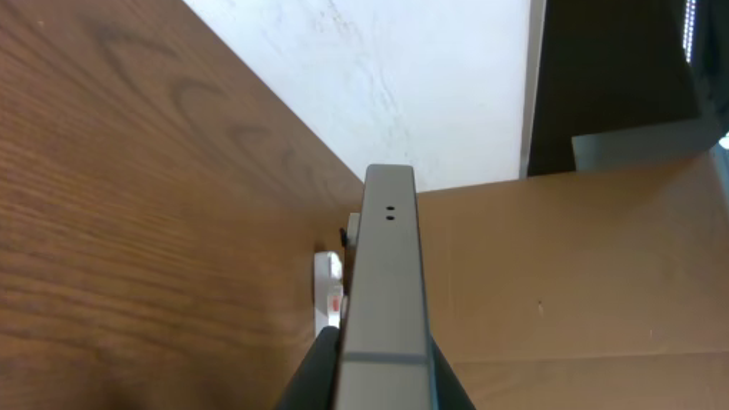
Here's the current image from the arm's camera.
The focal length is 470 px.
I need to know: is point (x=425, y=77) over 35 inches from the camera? No
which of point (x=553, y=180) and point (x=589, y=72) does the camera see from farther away Point (x=553, y=180)
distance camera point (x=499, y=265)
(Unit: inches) 41.2 inches
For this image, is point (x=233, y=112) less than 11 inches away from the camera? No
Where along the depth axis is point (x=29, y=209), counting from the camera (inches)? 11.7 inches
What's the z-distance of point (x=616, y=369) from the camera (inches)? 35.8 inches
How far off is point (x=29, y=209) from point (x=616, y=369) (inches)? 39.1 inches
